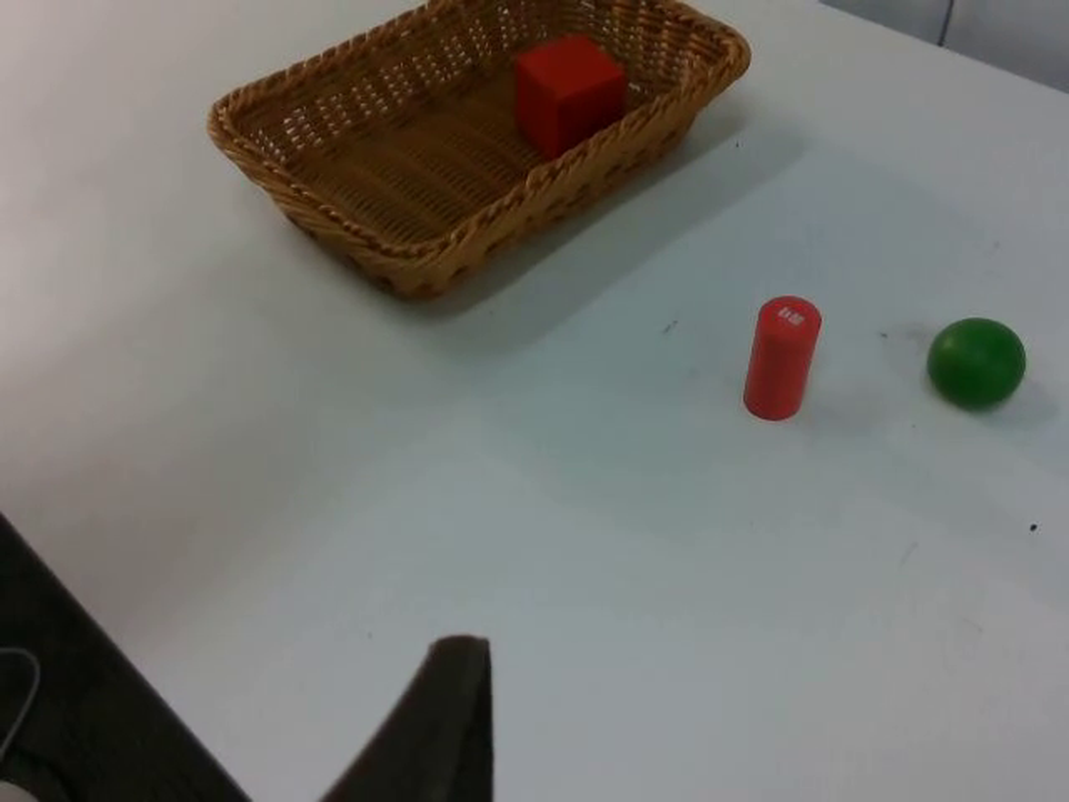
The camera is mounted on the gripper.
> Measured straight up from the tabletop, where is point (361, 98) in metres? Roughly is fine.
0.04
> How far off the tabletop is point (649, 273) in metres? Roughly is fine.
0.00
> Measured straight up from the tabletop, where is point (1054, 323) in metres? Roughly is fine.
0.00
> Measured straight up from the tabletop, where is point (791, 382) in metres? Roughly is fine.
0.03
